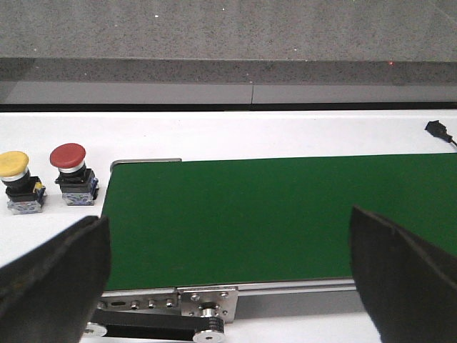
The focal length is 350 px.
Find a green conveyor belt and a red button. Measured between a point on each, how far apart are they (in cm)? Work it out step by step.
Green conveyor belt: pixel (248, 221), depth ≈ 34.6 cm
Red button: pixel (68, 155), depth ≈ 40.2 cm
Difference in the image plane ≈ 21.2 cm
Depth difference = 40.2 − 34.6 = 5.6 cm
Total distance = √(difference in the image plane² + depth difference²) = √(21.2² + 5.6²) = 21.9 cm
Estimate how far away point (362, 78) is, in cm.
55.5
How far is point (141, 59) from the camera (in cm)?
51.6
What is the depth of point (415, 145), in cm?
54.1
